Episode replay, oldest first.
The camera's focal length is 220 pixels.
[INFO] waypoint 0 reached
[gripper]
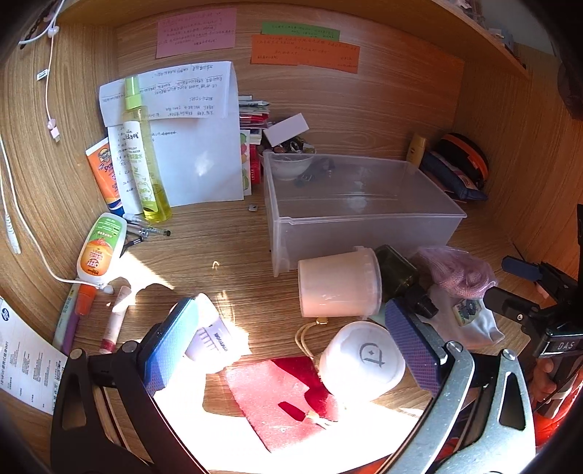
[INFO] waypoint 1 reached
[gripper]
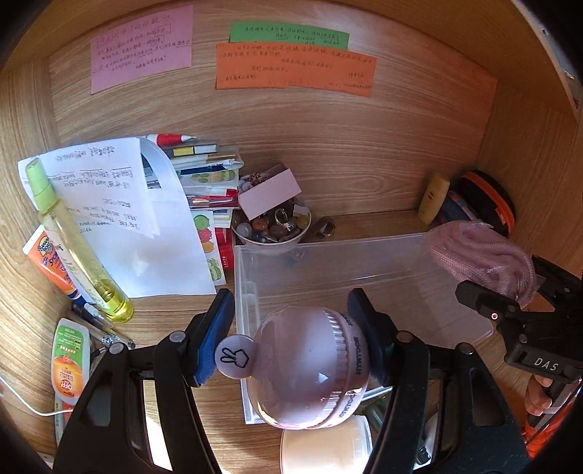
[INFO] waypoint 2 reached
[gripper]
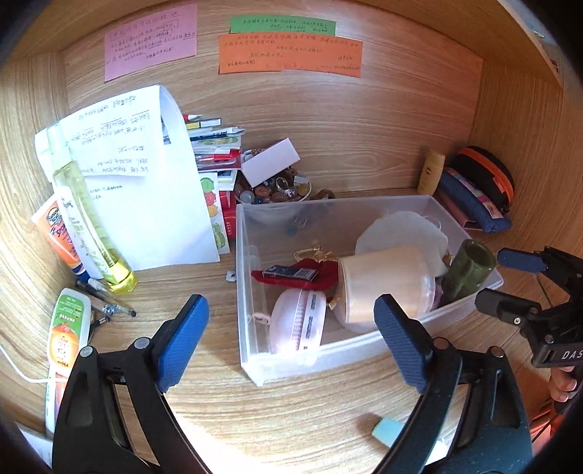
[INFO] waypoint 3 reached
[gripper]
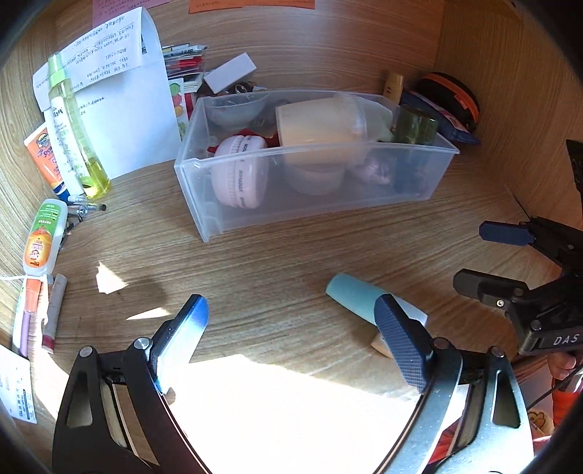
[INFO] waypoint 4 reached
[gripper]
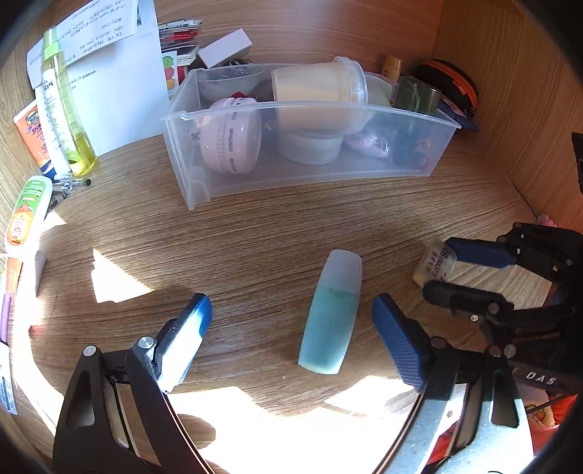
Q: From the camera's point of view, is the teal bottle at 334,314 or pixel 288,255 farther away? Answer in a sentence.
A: Ranking pixel 288,255 and the teal bottle at 334,314 by depth, the farther comes out as pixel 288,255.
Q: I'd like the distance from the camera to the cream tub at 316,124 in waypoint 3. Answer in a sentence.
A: The scene depth at the cream tub at 316,124 in waypoint 3 is 15.1 cm.
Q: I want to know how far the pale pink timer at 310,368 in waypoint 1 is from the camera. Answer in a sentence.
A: Seen from the camera, the pale pink timer at 310,368 in waypoint 1 lies at a depth of 6.9 cm.
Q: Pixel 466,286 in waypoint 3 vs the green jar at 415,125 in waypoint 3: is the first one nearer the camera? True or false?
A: true
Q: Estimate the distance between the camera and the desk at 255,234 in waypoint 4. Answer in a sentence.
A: Looking through the camera, the desk at 255,234 in waypoint 4 is about 15.1 cm away.
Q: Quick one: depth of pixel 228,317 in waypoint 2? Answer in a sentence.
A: The camera's distance to pixel 228,317 in waypoint 2 comes out to 21.3 cm.
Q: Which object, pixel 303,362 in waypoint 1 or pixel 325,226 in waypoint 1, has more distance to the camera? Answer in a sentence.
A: Seen from the camera, of pixel 303,362 in waypoint 1 and pixel 325,226 in waypoint 1 the further one is pixel 325,226 in waypoint 1.
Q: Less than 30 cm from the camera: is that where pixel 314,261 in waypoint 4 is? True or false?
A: true
